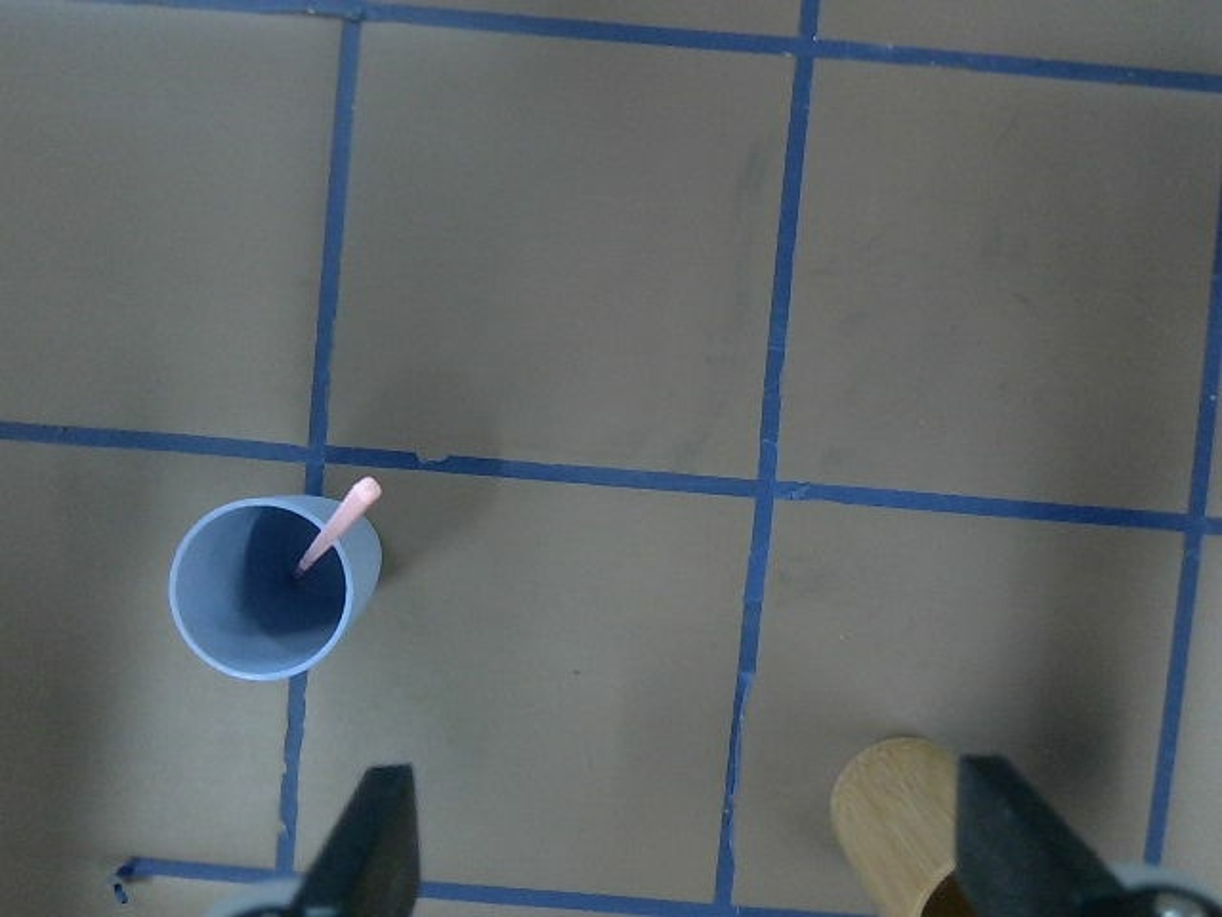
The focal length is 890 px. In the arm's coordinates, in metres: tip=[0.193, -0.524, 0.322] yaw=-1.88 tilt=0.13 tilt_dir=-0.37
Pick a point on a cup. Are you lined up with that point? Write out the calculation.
Cup: pixel (260, 625)
Going straight down, the gripper lands at: (635, 573)
Offset right in the image ~ -0.183 m
Offset up in the image ~ -0.014 m
Image right, in the arm's axes = (cos(yaw), sin(yaw)) = (cos(-1.88), sin(-1.88)) = (-0.304, -0.953)
Image up, in the arm's axes = (-sin(yaw), cos(yaw)) = (0.953, -0.304)
Move = offset right * image right + offset up * image up = -0.183 * (-0.304, -0.953) + (-0.014) * (0.953, -0.304) = (0.042, 0.179) m
New position = tip + move = (0.193, -0.524) + (0.042, 0.179) = (0.235, -0.345) m
Length of the move = sqrt(0.042**2 + 0.179**2) = 0.184 m
Lined up (within 0.02 m)? 0.184 >= 0.02, so no
